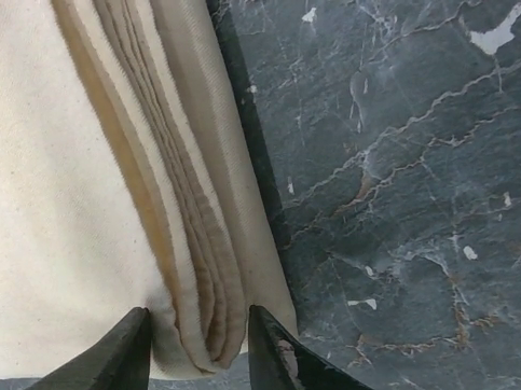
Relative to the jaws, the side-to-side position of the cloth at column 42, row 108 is 0.050m left.
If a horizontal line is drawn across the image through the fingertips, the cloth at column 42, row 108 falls above it.
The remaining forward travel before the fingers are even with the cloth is 0.053m.
